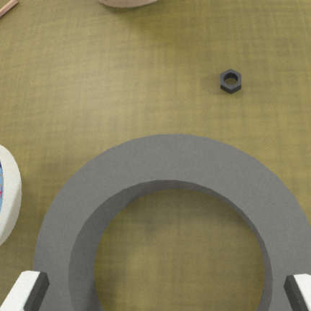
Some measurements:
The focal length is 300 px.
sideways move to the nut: right by 2.8 cm
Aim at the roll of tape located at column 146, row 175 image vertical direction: up
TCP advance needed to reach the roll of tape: 3.6 cm
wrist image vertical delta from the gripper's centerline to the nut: up by 5.0 cm
